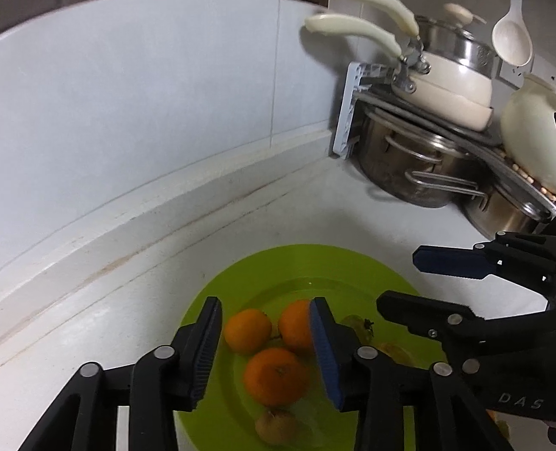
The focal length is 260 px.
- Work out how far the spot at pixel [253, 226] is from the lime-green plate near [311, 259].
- Roughly 3.3 inches.
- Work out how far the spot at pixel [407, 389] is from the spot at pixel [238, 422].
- Roughly 5.0 inches.
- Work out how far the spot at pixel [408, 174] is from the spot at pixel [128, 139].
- Roughly 11.5 inches.
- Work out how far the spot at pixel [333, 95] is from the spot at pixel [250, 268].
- Roughly 12.2 inches.
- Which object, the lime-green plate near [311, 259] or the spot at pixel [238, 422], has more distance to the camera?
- It's the lime-green plate near [311, 259].
